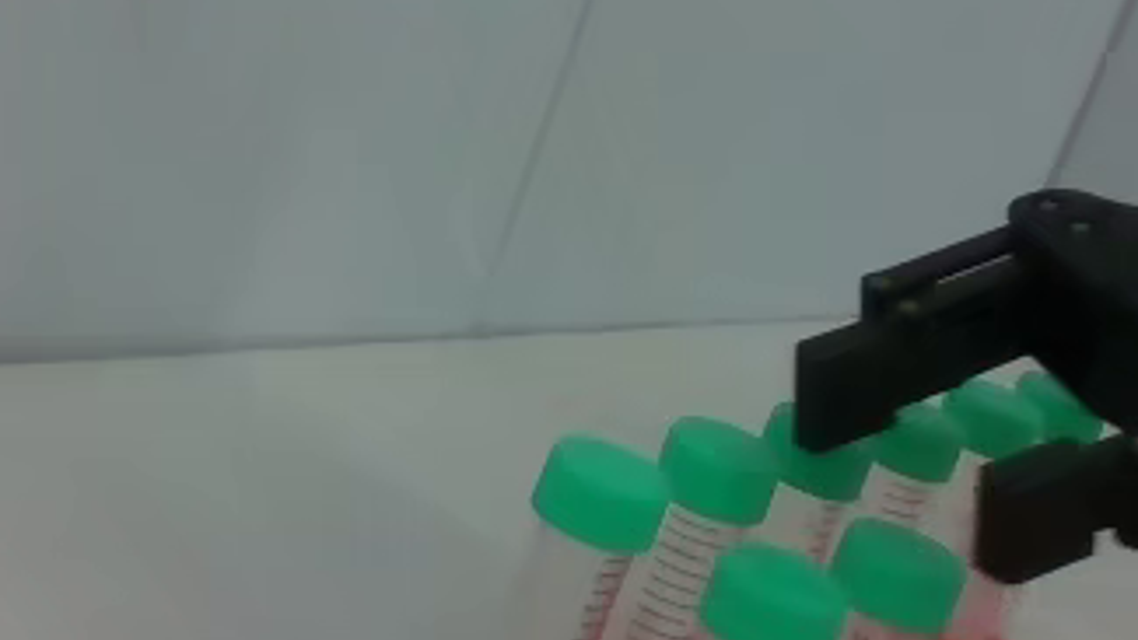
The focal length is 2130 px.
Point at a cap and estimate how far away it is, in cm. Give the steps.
Position in the image: (772, 606)
Edge pixels: (711, 584), (841, 628)
Apparent size = √((841 − 711)² + (628 − 584)²) = 137 px
Real size ≈ 2.0 cm
Distance = focal length × real size / apparent size = 2130 × 2.0 / 137 = 31.1 cm
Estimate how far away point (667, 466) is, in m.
0.373
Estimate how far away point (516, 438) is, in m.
0.686
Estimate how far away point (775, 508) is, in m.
0.398
